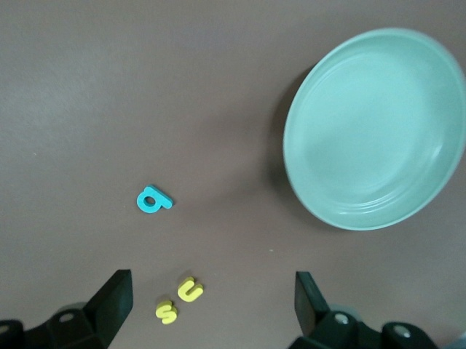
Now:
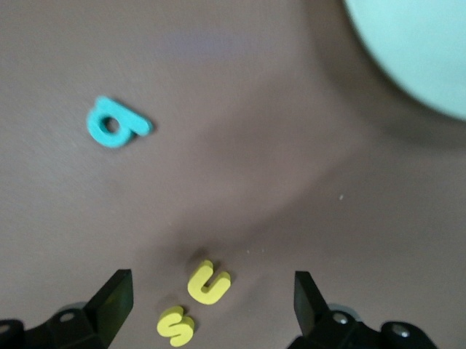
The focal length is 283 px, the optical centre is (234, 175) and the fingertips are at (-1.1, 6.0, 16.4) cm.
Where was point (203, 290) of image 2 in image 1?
[186, 293]
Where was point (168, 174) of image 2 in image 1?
[177, 229]
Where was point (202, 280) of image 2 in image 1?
[187, 288]
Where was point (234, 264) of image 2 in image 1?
[206, 280]
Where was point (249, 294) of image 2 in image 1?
[212, 298]
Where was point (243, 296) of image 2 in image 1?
[209, 299]
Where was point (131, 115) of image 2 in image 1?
[162, 197]
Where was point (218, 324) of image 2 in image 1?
[191, 313]
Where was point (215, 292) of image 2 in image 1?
[193, 295]
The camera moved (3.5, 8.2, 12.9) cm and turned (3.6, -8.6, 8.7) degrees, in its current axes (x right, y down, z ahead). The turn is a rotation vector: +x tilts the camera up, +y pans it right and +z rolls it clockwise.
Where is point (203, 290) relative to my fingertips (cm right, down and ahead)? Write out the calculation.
In image 1: (186, 293)
Lens distortion: small
Corrected for the turn = (186, 293) rotated by (-3.6, 8.6, -8.7) degrees = (248, 316)
Disparity in x = 248 - 203 = 45 px
Pixels from centre = 248 - 234 = 14 px
Depth = (focal length * move right - pixels from centre * move ahead) / disparity = (283 * 3.5 - 14 * 12.9) / 45 = (990.5 - 180.6) / 45 = 809.9 / 45 = 18.0 cm
Right of the camera = (x - centre x) * depth / focal length = (203 - 234) * 18.0 / 283 = -2.0 cm
Down from the camera = (y - centre y) * depth / focal length = (290 - 175) * 18.0 / 283 = 7.3 cm
From the fingertips = (right, down, depth) - fingertips = (-2.0, 7.3, 18.0) - (-1.1, 6.0, 16.4) = (-0.9, 1.3, 1.6) cm
Would the fingertips close on that exact spot? maybe
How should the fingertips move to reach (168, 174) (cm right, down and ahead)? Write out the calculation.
In image 1: (177, 229)
Lens distortion: small
Corrected for the turn = (177, 229) rotated by (-3.6, 8.6, -8.7) degrees = (230, 251)
Disparity in y = 251 - 174 = 77 px
Pixels from centre = 251 - 175 = 76 px
Depth = (focal length * move down - pixels from centre * move ahead) / disparity = (283 * 8.2 - 76 * 12.9) / 77 = (2320.6 - 980.4) / 77 = 1340.2 / 77 = 17.4 cm
Right of the camera = (x - centre x) * depth / focal length = (168 - 234) * 17.4 / 283 = -4.1 cm
Down from the camera = (y - centre y) * depth / focal length = (174 - 175) * 17.4 / 283 = -0.1 cm
From the fingertips = (right, down, depth) - fingertips = (-4.1, -0.1, 17.4) - (-1.1, 6.0, 16.4) = (-3.0, -6.1, 1.0) cm
Would the fingertips close on that exact spot? no
